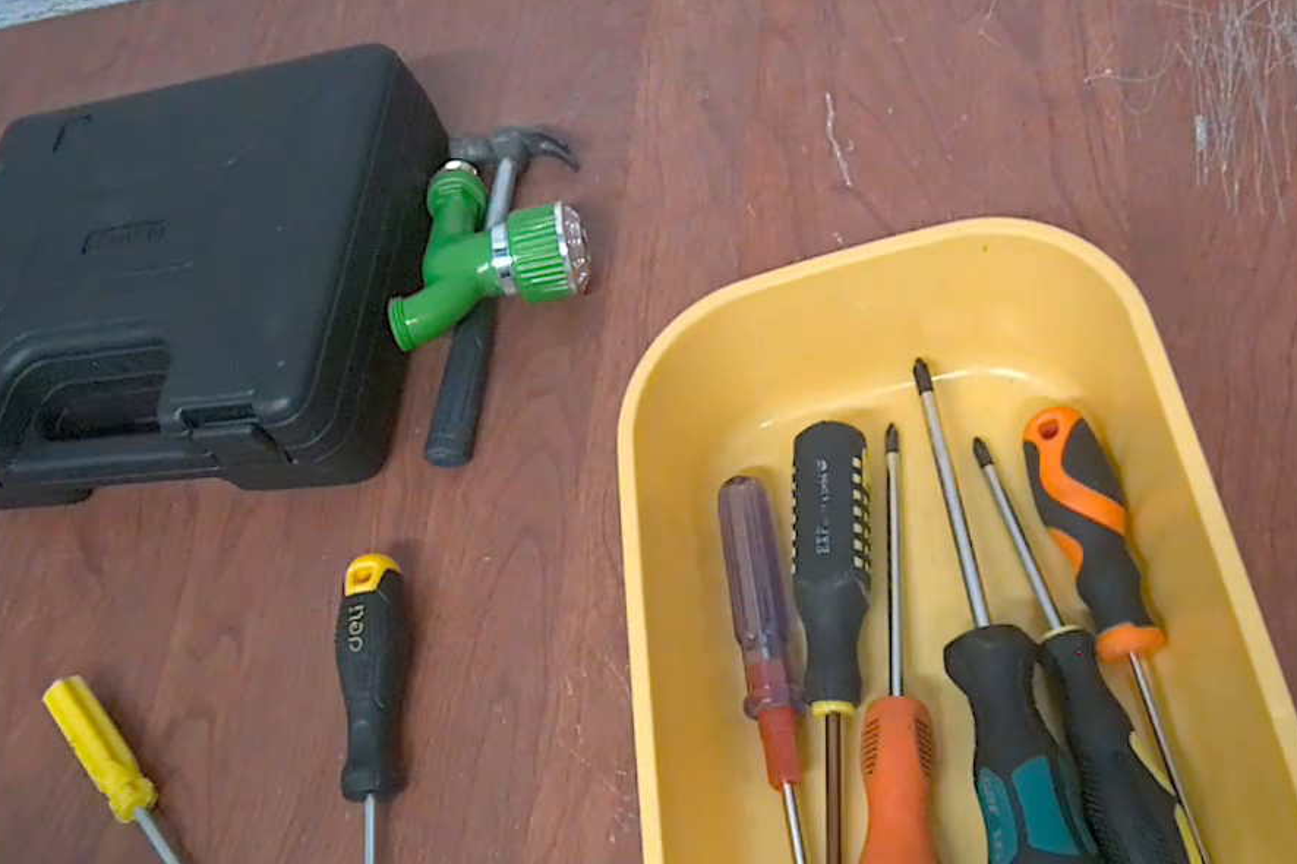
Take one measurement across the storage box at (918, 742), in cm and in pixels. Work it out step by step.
Physical span: about 16.6 cm
Endpoints: (642, 820), (1270, 645)
Span in the image = sqrt((1270 - 642)^2 + (820 - 645)^2) = 652 px
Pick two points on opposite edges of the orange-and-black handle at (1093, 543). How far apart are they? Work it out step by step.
Physical span: about 8.1 cm
Endpoints: (1049, 409), (1132, 658)
Span in the image = sqrt((1132 - 1049)^2 + (658 - 409)^2) = 262 px
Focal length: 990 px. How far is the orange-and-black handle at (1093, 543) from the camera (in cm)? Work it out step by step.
Depth = focal length * physical span / span in the image = 990 * 8.1 / 262 = 30.6 cm
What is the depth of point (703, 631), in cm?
33.4
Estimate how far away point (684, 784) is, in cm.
28.6
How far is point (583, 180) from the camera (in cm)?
47.3
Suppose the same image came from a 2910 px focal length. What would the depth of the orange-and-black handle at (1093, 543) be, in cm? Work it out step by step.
Depth = focal length * physical span / span in the image = 2910 * 8.1 / 262 = 90.0 cm
